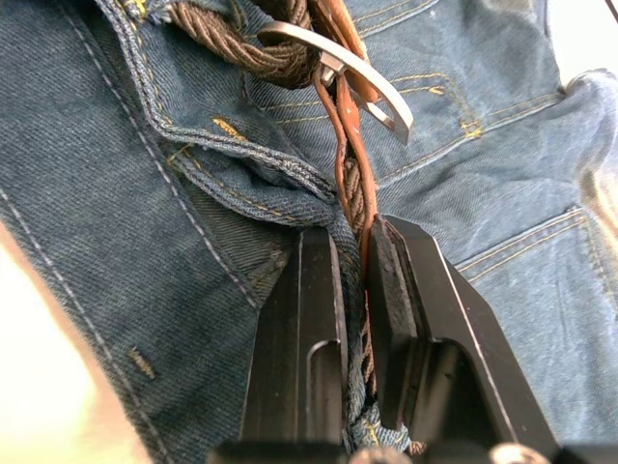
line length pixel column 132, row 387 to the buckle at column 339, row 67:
9.0 cm
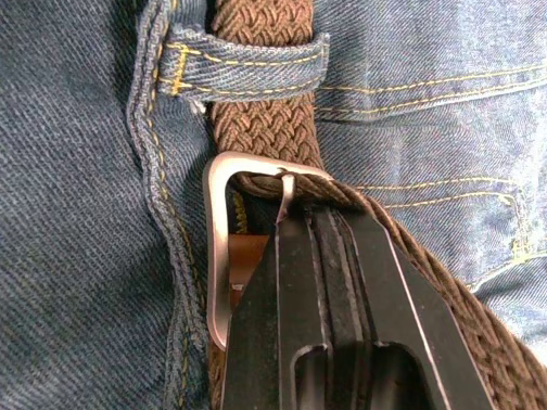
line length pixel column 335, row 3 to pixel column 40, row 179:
9.5 cm
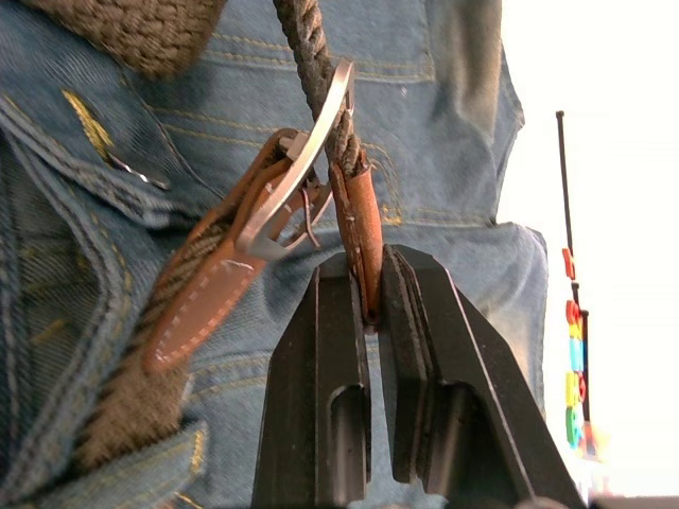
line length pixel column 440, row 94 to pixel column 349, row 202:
22.4 cm
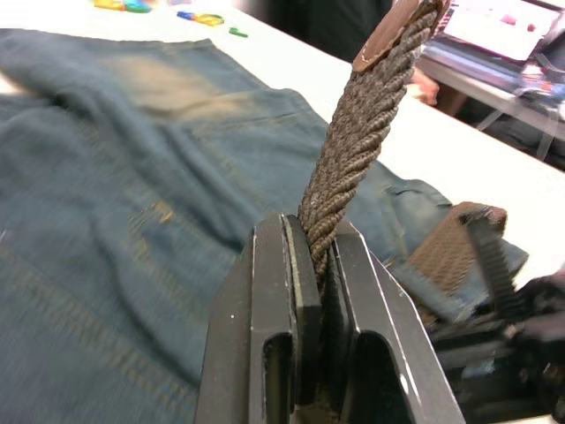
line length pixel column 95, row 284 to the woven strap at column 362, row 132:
15.9 cm
